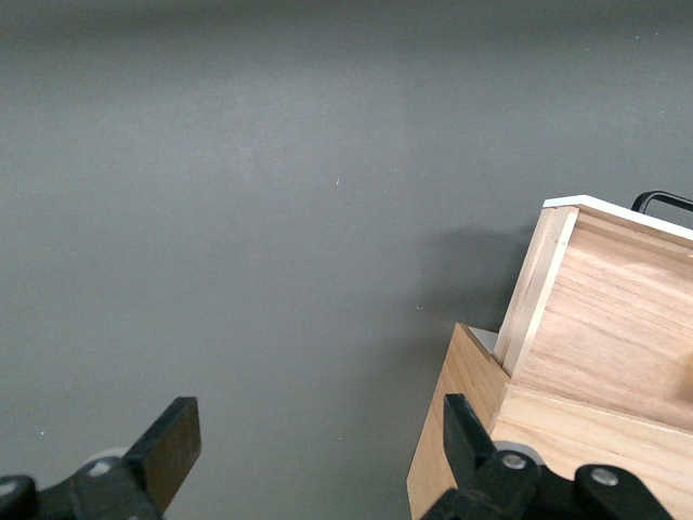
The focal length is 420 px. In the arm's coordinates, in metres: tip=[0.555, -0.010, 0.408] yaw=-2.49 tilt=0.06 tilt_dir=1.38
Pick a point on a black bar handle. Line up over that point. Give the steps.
Black bar handle: at (641, 206)
Going straight down, the gripper lands at: (355, 271)
Gap right in the picture: about 0.289 m
Gap up in the picture: about 0.082 m
Picture right, in the arm's axes = (cos(yaw), sin(yaw)) = (cos(-2.49), sin(-2.49)) = (-0.795, -0.606)
Picture up, in the arm's axes = (-sin(yaw), cos(yaw)) = (0.606, -0.795)
Move = gap right * picture right + gap up * picture up = 0.289 * (-0.795, -0.606) + 0.082 * (0.606, -0.795) = (-0.180, -0.240) m
Goal = tip + move = (0.555, -0.010) + (-0.180, -0.240) = (0.375, -0.250) m
Length of the move = sqrt((-0.180)^2 + (-0.240)^2) = 0.300 m
Lined up already (within 0.02 m)? 0.300 >= 0.02, so no
